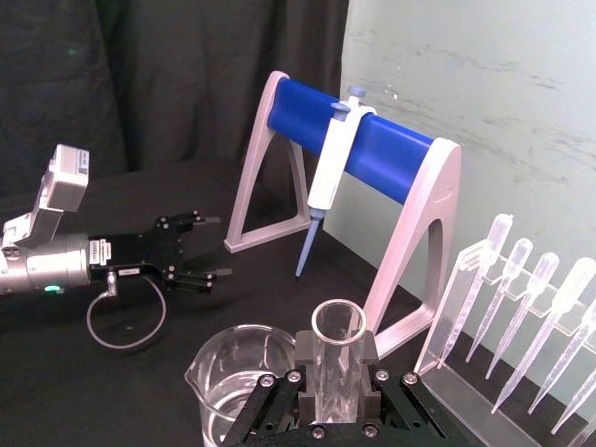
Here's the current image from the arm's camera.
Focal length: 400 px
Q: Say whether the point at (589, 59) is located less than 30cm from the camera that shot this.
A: no
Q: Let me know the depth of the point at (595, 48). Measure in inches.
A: about 22.1in
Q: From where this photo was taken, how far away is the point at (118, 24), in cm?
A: about 69.3cm
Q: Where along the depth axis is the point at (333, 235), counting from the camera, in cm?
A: about 116.7cm
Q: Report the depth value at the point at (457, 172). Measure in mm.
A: about 379mm
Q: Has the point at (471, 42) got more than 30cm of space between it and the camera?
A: yes
